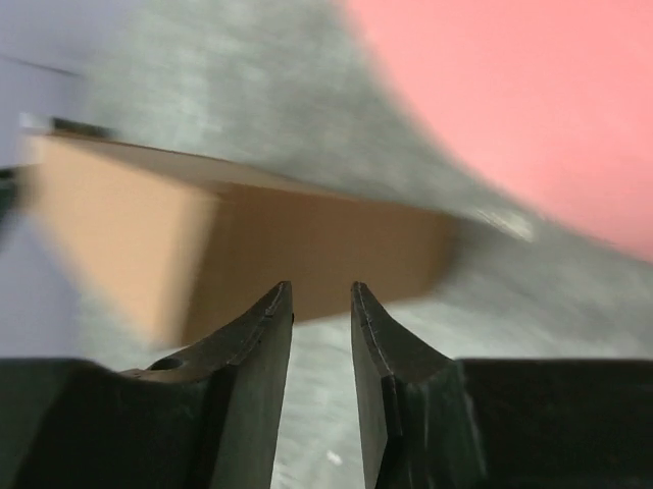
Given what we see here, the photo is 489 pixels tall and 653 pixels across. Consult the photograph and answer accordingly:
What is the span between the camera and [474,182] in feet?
0.845

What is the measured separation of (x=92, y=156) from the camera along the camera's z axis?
208 millimetres

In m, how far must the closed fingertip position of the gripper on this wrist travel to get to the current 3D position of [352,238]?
0.057

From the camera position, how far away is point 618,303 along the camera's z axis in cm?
20.5

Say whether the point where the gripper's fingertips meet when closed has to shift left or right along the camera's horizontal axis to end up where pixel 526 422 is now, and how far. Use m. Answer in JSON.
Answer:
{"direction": "right", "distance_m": 0.020}

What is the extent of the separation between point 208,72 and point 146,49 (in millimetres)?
191

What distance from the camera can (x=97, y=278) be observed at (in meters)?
0.182

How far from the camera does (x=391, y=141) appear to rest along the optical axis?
29.9 centimetres

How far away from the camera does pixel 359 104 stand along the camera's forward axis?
1.046ft

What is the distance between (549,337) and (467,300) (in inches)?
2.01

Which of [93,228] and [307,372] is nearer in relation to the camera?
[93,228]

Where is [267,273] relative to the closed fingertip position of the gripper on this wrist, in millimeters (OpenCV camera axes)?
(-22, -6, 17)

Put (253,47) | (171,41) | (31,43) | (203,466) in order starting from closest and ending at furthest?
1. (203,466)
2. (253,47)
3. (171,41)
4. (31,43)

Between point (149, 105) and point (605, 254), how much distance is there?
0.580 meters

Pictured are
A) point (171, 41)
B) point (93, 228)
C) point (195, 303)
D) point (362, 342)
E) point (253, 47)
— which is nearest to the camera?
point (362, 342)

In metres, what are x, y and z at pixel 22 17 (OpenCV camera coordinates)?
(-0.554, -0.400, 0.708)

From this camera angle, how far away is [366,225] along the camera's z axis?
0.206 meters

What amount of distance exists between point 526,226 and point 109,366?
2.177 ft

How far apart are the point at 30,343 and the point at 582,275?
2.978 ft

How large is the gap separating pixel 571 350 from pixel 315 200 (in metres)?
0.164

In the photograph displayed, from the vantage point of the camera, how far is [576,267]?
0.217 m

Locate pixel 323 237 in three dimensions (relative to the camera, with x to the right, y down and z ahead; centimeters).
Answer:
(-0.5, -0.2, 18.6)

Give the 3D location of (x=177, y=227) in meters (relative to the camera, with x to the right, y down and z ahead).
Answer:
(-0.055, -0.005, 0.139)

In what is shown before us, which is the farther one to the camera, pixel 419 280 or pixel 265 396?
pixel 419 280

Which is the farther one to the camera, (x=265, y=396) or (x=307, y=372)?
(x=307, y=372)

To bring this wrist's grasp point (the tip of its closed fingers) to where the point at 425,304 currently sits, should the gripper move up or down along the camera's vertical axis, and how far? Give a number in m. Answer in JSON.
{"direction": "down", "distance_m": 0.024}

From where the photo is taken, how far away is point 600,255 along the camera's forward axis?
210 mm
